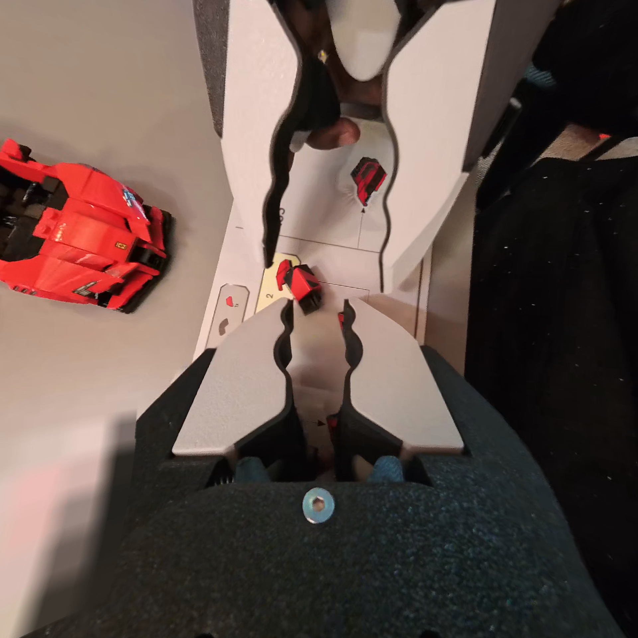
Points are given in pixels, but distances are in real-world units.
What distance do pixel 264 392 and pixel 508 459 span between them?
0.062 meters

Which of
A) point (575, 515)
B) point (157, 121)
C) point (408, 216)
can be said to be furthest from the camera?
point (157, 121)

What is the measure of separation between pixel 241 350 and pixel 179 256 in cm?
9.8

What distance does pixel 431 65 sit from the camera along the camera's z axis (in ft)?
0.254

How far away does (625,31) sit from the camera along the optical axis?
15.9 centimetres

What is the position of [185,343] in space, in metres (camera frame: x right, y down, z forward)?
(-0.075, 0.014, 0.150)

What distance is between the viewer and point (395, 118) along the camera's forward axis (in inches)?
3.38

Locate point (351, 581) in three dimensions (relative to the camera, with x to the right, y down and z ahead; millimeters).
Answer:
(5, 40, 41)

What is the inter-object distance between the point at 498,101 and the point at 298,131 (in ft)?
0.261

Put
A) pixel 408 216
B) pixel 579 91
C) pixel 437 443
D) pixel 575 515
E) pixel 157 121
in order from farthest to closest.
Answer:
1. pixel 579 91
2. pixel 157 121
3. pixel 575 515
4. pixel 408 216
5. pixel 437 443

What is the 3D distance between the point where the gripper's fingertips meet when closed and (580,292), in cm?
15.3

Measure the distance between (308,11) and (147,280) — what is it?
0.137 meters

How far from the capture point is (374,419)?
69 mm

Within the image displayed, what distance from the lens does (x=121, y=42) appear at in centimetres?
18.2

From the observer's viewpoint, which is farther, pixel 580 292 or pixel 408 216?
pixel 580 292

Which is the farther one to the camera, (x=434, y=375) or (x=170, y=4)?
(x=170, y=4)

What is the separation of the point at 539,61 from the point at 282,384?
30.3 centimetres

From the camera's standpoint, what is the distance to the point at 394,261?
0.359ft

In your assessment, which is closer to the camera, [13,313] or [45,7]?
[13,313]

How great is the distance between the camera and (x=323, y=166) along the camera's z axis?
0.569ft

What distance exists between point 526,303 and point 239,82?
0.600 feet

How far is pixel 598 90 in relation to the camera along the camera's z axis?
0.656 ft

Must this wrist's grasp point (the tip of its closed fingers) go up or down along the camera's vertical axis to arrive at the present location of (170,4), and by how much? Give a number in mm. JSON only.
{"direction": "up", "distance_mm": 214}

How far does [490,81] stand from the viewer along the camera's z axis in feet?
0.249

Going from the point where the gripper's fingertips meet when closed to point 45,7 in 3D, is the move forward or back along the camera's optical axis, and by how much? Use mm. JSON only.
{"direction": "forward", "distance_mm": 40}

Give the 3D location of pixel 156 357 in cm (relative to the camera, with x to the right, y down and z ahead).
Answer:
(-9.0, 2.1, 14.8)

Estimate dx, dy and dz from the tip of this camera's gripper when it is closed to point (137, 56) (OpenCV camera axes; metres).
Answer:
(-0.122, -0.169, 0.037)
